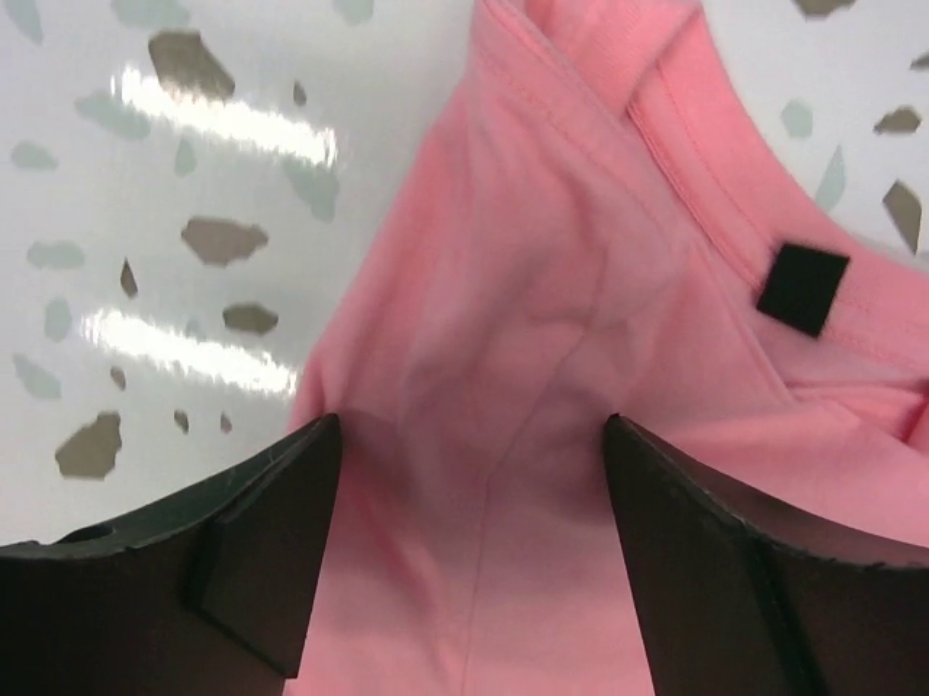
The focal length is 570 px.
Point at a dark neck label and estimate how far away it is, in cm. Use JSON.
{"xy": [801, 287], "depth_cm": 13.8}
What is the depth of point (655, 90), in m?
0.130
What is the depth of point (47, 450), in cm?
15.4
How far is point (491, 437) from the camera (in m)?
0.147
